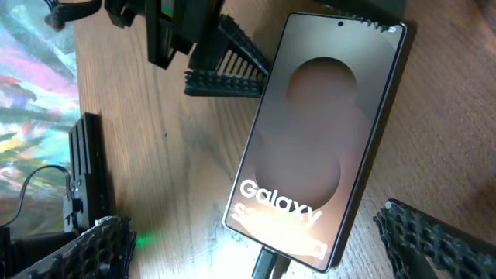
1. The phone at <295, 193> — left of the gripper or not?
No.
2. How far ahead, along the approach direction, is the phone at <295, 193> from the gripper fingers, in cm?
6.9 cm.
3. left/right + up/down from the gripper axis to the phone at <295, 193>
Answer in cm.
Right by 3.4 cm, down by 3.4 cm.
